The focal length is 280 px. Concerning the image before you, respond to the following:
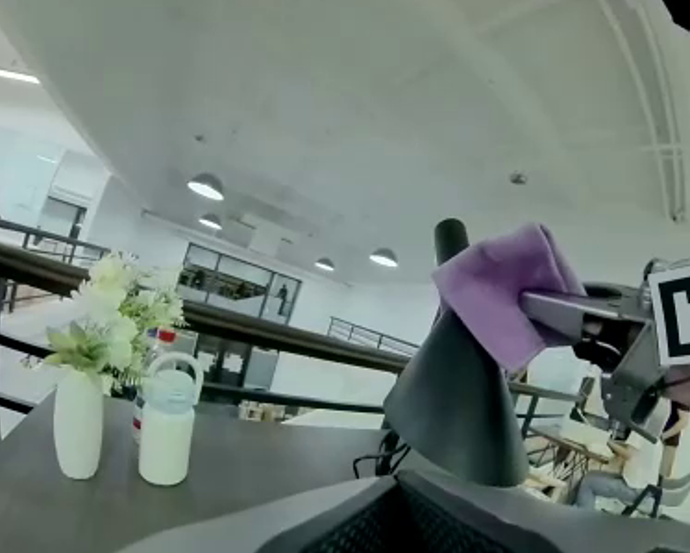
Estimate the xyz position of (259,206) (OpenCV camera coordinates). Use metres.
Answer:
(-1.888, -1.572, 6.282)

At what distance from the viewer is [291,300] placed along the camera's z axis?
22.815ft

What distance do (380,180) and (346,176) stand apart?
0.55 meters

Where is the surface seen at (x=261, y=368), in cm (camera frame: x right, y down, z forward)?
(-233.8, 245.6, 734.8)

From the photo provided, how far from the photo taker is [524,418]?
1624 mm

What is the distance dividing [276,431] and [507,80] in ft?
10.15

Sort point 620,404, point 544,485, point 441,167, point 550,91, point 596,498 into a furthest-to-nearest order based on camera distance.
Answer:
point 441,167 → point 550,91 → point 596,498 → point 544,485 → point 620,404

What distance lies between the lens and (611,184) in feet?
7.87

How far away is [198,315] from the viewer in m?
0.73

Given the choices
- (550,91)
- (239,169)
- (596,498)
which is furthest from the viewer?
(239,169)

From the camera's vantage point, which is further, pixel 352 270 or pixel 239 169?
pixel 352 270

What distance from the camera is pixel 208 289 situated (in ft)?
21.07

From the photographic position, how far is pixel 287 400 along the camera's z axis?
2.874 ft

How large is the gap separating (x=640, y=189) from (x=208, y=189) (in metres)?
5.32

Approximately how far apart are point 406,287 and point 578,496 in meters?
4.96

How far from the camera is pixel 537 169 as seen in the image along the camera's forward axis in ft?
9.41

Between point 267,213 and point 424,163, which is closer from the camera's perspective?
point 424,163

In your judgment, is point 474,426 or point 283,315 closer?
point 474,426

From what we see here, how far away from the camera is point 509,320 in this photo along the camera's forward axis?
0.23 metres

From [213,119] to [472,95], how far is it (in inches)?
129.46

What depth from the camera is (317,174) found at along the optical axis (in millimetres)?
4691

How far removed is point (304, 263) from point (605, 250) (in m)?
5.94

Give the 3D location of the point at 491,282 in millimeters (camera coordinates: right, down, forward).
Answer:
(141, 2, 248)
